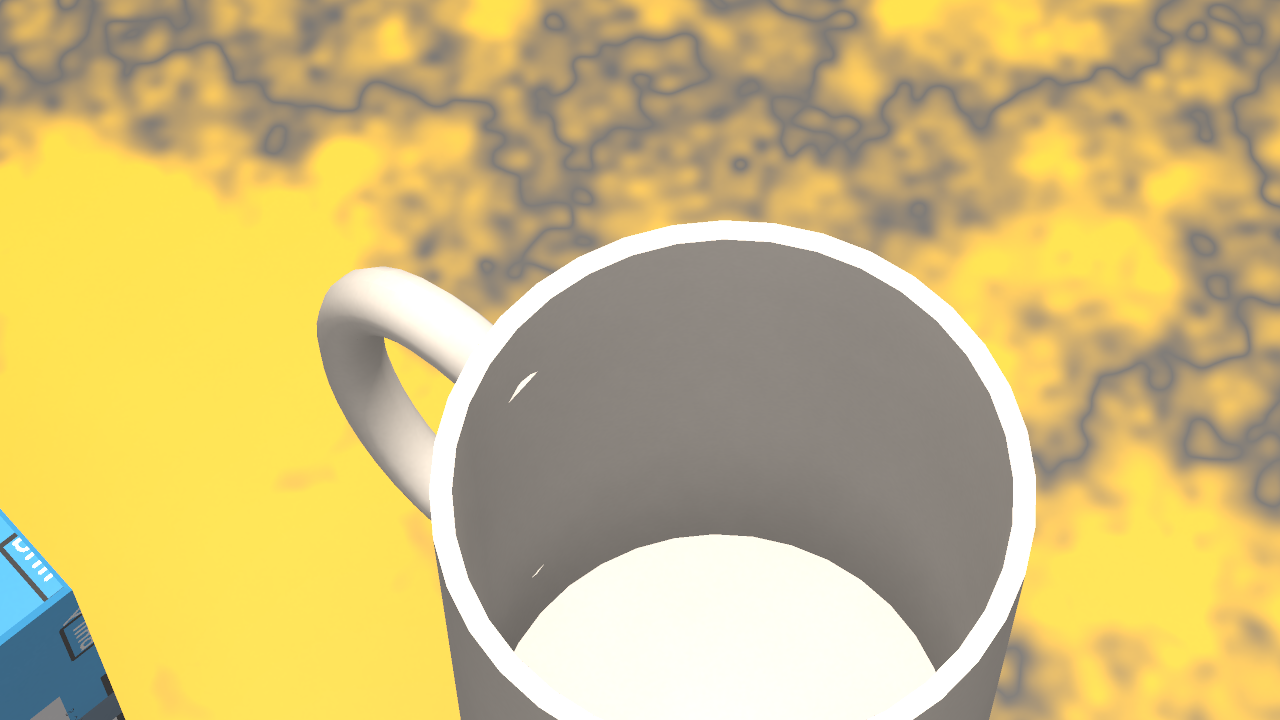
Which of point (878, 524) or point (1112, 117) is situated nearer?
point (878, 524)

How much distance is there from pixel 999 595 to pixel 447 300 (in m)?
0.09

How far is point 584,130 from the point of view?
573mm

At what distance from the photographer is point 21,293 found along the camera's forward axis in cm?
55.9

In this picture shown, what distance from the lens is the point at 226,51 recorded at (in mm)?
581

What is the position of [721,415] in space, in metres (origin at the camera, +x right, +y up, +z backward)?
(0.012, -0.008, -0.494)

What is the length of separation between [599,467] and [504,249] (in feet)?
0.25

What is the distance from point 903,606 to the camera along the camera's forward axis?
522 mm

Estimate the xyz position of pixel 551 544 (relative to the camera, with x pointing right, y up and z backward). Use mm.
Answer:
(-14, -29, -509)

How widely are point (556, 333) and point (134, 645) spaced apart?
116mm

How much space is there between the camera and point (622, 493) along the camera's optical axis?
51.1 centimetres

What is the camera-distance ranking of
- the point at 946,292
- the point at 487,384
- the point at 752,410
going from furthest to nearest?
the point at 946,292, the point at 752,410, the point at 487,384

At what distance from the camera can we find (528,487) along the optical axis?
0.48 m

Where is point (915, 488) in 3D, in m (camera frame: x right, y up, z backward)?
(0.041, -0.019, -0.485)

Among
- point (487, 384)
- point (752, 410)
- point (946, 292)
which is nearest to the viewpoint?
point (487, 384)

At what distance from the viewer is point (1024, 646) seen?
0.53 metres

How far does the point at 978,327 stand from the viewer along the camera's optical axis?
1.820ft

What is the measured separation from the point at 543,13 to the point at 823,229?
0.216 feet

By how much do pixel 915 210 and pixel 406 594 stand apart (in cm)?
11.2

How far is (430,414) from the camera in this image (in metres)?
0.55

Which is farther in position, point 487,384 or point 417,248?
point 417,248
